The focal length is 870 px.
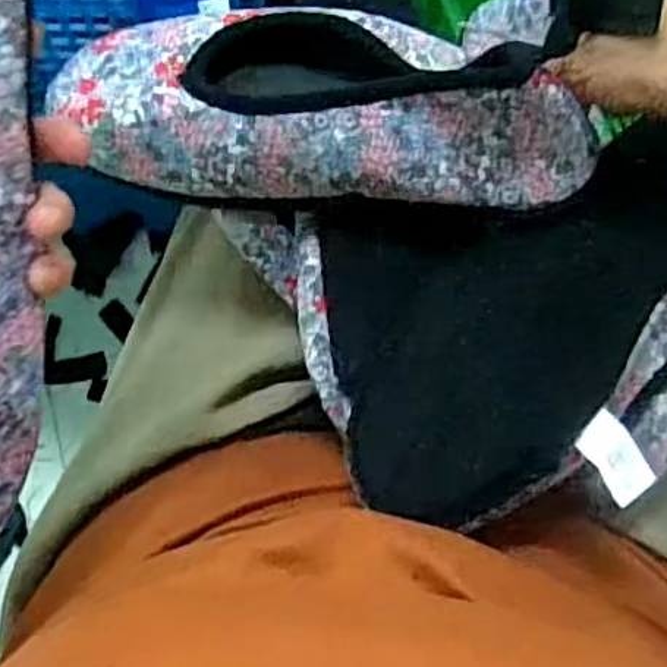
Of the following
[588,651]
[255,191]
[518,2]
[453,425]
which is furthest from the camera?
[518,2]

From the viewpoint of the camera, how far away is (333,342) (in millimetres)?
413

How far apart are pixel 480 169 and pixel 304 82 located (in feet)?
0.290

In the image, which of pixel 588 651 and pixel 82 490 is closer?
pixel 588 651

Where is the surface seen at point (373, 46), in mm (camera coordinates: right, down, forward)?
(19, -134, 396)

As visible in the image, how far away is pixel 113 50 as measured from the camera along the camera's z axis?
0.429 meters

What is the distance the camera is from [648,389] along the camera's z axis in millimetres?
407

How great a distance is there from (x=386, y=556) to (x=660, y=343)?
7.03 inches

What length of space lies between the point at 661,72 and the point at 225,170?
7.56 inches

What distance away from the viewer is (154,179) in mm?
415

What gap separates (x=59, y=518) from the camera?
1.580 feet

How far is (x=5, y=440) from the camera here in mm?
314

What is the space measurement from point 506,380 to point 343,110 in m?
0.137

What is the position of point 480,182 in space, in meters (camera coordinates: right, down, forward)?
(0.066, -0.068, 0.388)

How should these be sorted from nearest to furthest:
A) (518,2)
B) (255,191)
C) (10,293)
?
1. (10,293)
2. (255,191)
3. (518,2)

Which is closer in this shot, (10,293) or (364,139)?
(10,293)

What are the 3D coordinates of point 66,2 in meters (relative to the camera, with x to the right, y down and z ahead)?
(-0.170, -0.211, 0.529)

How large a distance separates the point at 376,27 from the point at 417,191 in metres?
0.082

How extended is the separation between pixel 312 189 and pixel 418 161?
1.98 inches

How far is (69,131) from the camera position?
11.84 inches

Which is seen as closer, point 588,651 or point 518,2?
point 588,651

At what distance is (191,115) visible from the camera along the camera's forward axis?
0.390 metres

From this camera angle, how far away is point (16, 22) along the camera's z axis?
11.07 inches
